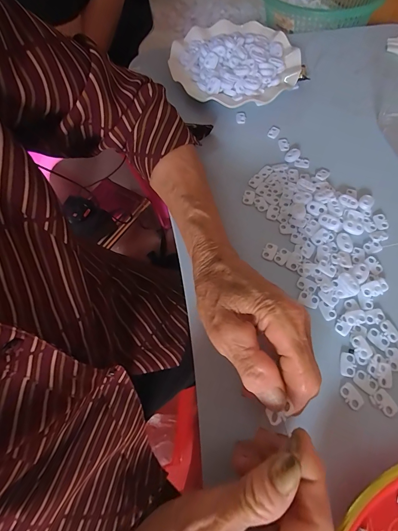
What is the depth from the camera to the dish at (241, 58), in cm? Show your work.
Edges: (168, 64), (301, 64)
Real span across the line of sight ≈ 19.2 cm
Apparent span = 301 - 168 = 133 px
Focal length ≈ 290 px
Distance from the camera = focal length × real span / apparent span = 290 × 19.2 / 133 = 41.9 cm
